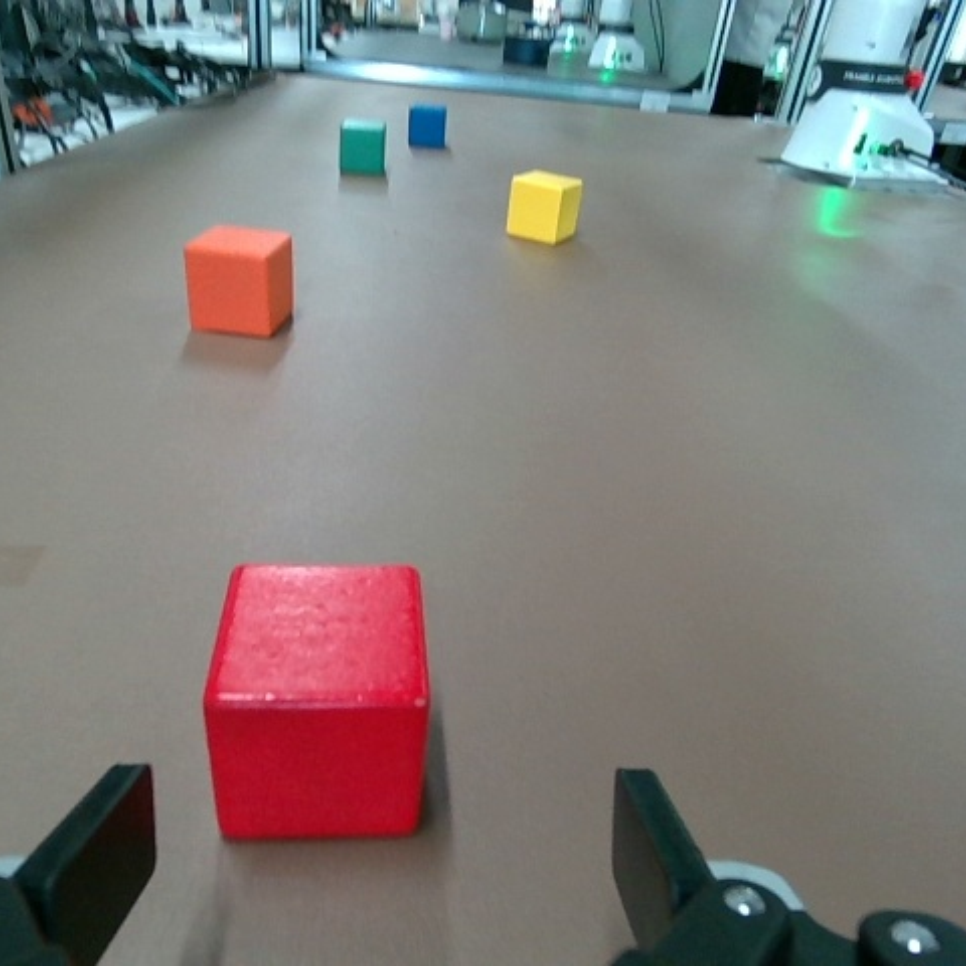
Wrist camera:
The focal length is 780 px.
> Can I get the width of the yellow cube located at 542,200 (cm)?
It measures about 6.3 cm.
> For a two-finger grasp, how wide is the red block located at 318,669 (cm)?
About 4.8 cm across.
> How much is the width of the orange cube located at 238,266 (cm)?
6.0 cm or so.
